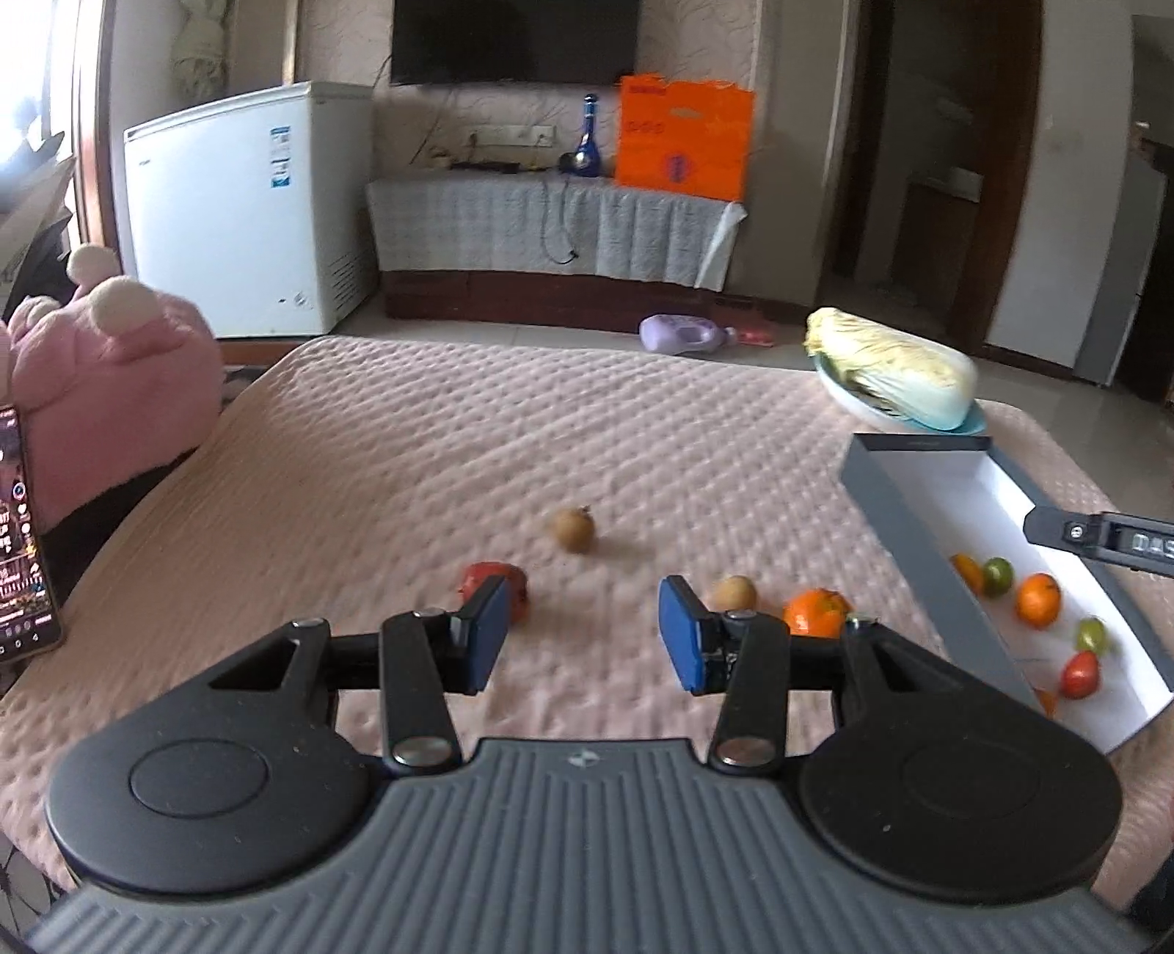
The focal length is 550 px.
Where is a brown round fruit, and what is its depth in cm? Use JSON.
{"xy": [574, 530], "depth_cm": 32.1}
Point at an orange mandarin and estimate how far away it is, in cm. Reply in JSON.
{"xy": [817, 613], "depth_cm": 25.8}
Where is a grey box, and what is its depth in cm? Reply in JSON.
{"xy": [881, 500], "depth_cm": 35.0}
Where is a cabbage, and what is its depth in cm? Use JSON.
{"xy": [892, 375], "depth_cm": 48.4}
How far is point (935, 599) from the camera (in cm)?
28.4
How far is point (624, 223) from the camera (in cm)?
162.7
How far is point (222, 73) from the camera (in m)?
1.50
